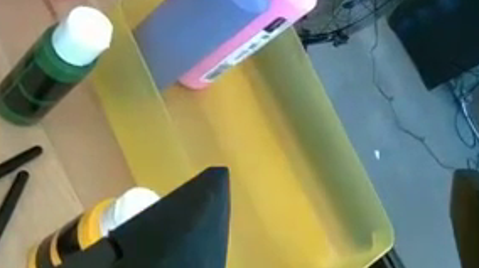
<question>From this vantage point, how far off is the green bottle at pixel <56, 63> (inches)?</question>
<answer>12.1</answer>
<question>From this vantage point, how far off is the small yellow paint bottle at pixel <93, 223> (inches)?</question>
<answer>10.9</answer>
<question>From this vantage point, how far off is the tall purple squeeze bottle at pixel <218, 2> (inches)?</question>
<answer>13.7</answer>
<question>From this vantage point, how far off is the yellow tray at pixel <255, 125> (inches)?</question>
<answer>20.3</answer>
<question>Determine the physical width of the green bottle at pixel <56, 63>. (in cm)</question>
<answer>3.1</answer>
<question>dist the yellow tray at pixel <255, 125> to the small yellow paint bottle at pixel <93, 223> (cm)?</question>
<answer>25.0</answer>
